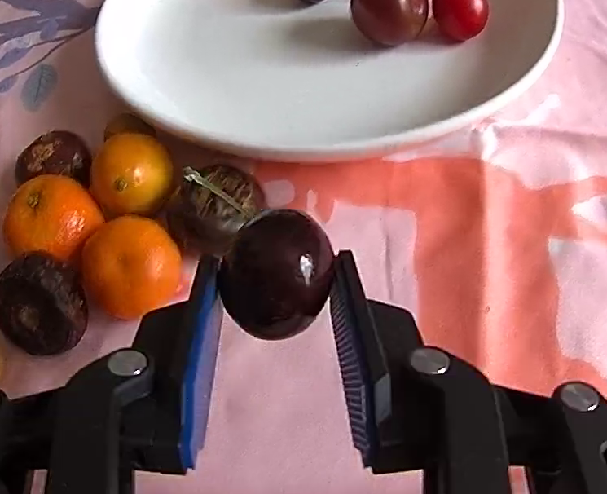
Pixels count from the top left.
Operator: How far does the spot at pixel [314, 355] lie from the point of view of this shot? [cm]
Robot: approx. 17.3 cm
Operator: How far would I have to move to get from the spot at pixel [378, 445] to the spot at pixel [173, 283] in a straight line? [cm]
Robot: approx. 12.2 cm
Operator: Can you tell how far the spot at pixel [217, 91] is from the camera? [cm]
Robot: approx. 23.6 cm
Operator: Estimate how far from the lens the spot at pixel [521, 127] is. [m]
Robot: approx. 0.206 m
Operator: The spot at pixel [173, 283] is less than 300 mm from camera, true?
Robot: yes
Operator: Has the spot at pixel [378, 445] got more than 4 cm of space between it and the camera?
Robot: yes
